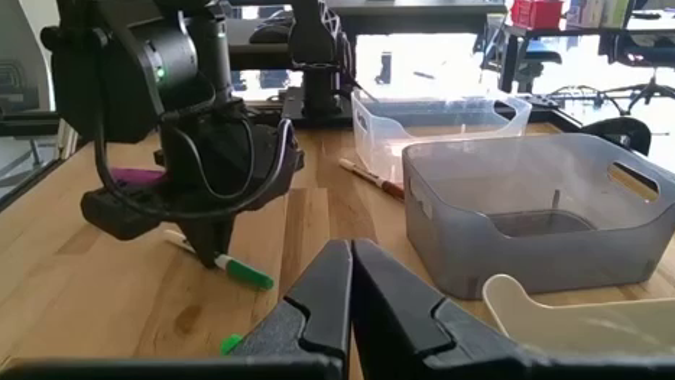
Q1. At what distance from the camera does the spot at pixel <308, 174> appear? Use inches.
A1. 23.1 in

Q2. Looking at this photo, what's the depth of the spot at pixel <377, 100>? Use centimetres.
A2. 67.6 cm

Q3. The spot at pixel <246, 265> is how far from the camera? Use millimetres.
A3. 410 mm

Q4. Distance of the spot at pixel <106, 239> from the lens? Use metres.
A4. 0.445 m

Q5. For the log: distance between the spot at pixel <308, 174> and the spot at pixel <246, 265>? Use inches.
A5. 7.9 in

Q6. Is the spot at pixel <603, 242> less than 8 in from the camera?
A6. no

